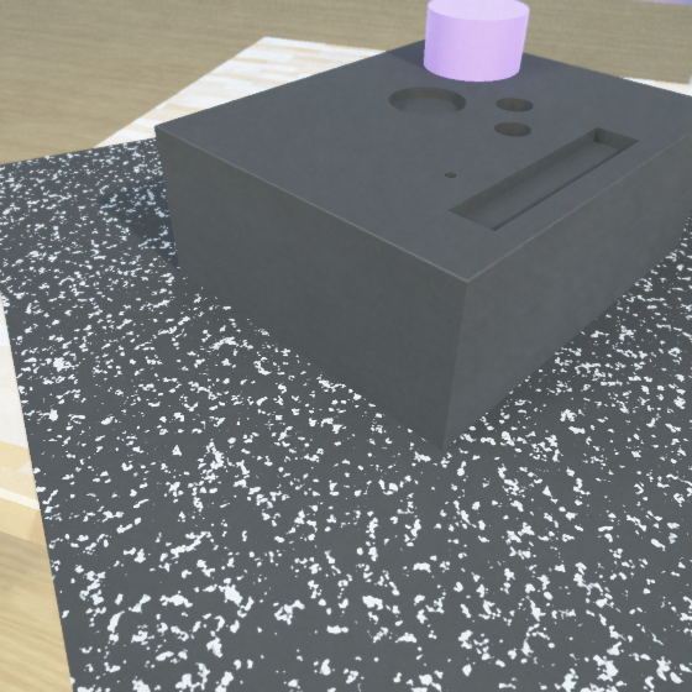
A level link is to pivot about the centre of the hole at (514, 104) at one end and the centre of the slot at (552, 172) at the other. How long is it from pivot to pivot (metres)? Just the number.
0.067
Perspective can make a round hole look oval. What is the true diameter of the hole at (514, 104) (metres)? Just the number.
0.017
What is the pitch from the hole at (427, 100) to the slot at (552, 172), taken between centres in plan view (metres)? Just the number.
0.081
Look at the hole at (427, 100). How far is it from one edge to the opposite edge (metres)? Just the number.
0.035
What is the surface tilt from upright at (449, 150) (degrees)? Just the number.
90
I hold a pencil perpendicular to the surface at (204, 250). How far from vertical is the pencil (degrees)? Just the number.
90
